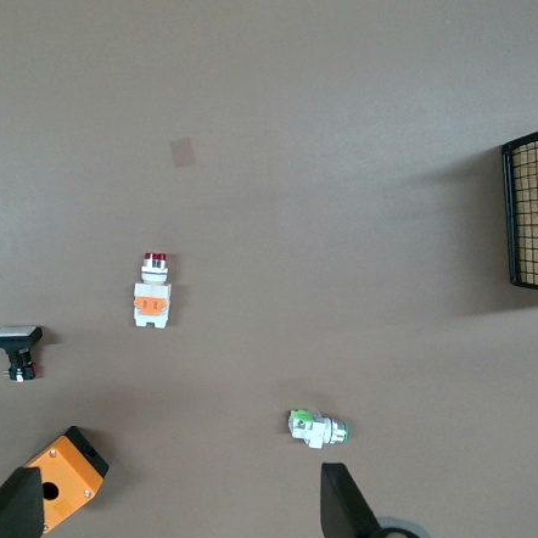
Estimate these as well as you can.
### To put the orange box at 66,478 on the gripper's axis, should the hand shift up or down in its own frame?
Move the gripper down.

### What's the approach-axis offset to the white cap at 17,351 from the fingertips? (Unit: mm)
Something like 365 millimeters.

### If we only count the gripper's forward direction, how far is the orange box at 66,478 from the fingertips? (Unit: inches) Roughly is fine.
Around 13 inches forward.

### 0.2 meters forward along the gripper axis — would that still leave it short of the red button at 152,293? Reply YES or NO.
YES.

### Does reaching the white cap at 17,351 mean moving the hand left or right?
Left, that's it.

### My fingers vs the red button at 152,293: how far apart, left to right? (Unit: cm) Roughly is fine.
6 centimeters left.

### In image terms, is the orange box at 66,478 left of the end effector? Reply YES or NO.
YES.

